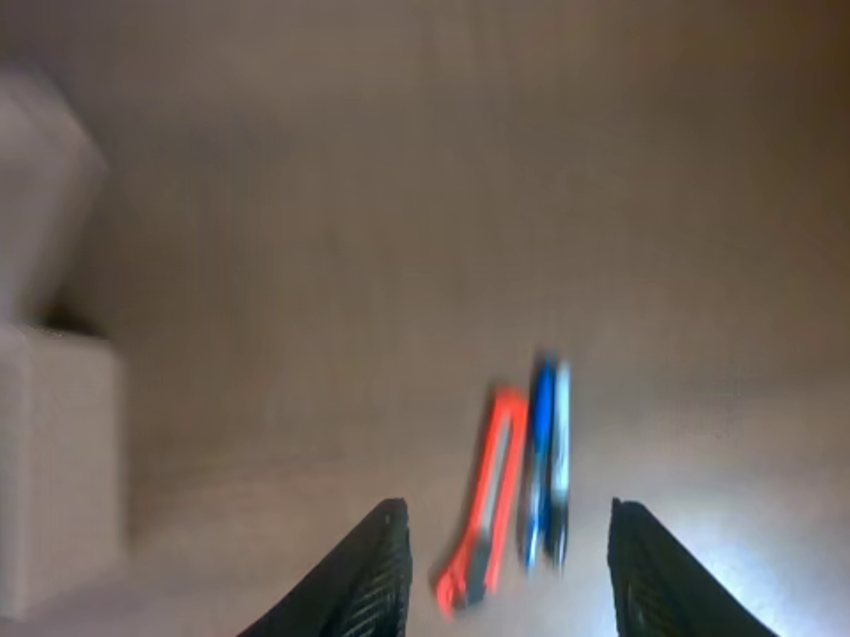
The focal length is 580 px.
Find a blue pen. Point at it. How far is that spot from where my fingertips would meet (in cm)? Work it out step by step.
Where the fingertips would meet: at (510, 527), depth ≈ 9.5 cm
Blue pen: at (546, 374), depth ≈ 39.3 cm
Forward = object depth - fingertip depth = 39.3 - 9.5 = 29.8 cm
Right of the fingertips ≈ 2.4 cm
Down from the fingertips ≈ 0.5 cm
Distance = √(forward² + right² + down²) = √(29.8² + 2.4² + 0.5²) = 29.9 cm
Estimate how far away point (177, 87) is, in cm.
37.8
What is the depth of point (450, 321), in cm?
39.1
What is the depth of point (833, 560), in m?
0.42
